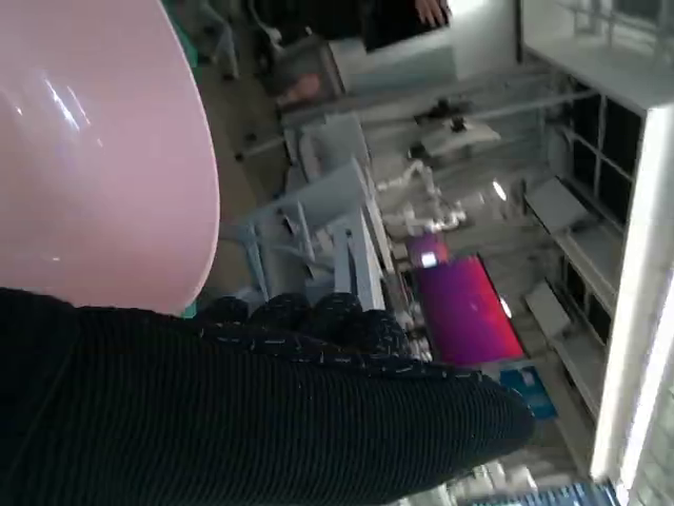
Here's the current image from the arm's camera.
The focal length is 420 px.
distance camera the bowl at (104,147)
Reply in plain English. It's roughly 20.7 cm from the lens.
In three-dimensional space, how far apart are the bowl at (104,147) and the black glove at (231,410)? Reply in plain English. They're about 19.3 cm apart.
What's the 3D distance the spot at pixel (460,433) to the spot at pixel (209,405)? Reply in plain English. ~4.1 cm
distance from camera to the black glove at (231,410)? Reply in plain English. About 5.9 cm from the camera.
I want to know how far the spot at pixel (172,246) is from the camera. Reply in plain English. 20.7 cm or so.
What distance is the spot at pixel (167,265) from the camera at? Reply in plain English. 20.0 cm or so.
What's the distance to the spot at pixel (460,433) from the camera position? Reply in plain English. The spot at pixel (460,433) sits about 7.1 cm away.
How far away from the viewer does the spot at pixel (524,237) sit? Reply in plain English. Around 451.9 cm.
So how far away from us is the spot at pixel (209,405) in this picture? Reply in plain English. Maybe 5.8 cm.
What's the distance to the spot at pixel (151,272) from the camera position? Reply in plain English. Maybe 19.5 cm.
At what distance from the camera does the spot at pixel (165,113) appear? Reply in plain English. 21.5 cm, roughly.
